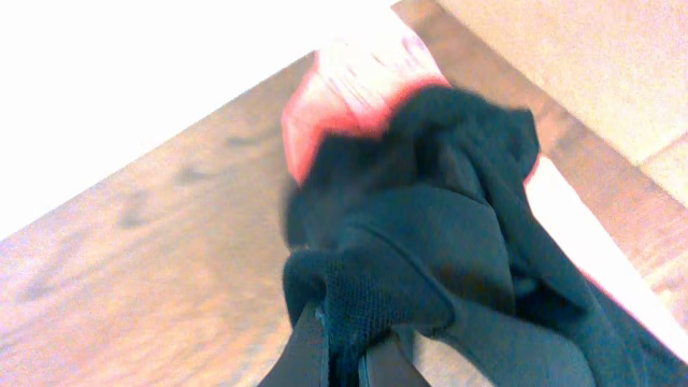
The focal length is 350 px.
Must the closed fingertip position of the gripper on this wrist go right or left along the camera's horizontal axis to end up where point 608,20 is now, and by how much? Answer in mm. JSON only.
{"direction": "right", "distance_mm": 279}

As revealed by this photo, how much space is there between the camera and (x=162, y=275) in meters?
0.424

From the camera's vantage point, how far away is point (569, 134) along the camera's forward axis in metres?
0.443

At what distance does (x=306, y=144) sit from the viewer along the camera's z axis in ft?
1.514

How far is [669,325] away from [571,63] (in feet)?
0.993

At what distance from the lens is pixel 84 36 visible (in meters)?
0.332

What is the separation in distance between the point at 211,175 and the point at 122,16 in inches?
7.96

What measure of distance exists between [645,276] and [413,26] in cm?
43.6

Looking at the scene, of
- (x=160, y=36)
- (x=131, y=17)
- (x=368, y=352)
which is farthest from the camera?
(x=160, y=36)

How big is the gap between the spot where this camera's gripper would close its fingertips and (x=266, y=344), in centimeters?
33.0

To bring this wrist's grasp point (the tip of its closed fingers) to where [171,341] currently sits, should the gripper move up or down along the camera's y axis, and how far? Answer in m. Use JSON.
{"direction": "down", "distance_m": 0.136}

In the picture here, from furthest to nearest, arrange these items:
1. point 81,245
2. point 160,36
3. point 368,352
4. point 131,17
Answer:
point 81,245
point 160,36
point 131,17
point 368,352

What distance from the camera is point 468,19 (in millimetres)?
513

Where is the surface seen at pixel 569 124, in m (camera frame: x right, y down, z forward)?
(0.296, -0.088, 0.448)

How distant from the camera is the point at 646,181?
16.24 inches

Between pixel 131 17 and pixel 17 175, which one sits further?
pixel 17 175

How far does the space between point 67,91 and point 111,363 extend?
302mm

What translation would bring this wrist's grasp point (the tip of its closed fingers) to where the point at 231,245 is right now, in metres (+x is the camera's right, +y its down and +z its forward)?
(-0.134, 0.031, 0.335)

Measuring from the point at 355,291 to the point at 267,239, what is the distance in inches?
14.17

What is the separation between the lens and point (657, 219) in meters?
0.395

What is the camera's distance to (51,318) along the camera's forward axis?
416 millimetres

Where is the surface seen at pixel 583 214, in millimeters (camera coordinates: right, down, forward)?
(276, 26, 393)

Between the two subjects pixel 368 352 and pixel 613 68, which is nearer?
pixel 368 352

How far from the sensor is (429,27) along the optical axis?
0.526m

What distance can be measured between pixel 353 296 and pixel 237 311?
0.360 metres

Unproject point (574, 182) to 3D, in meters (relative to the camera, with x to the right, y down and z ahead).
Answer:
(0.282, -0.012, 0.418)

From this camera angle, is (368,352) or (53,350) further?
(53,350)
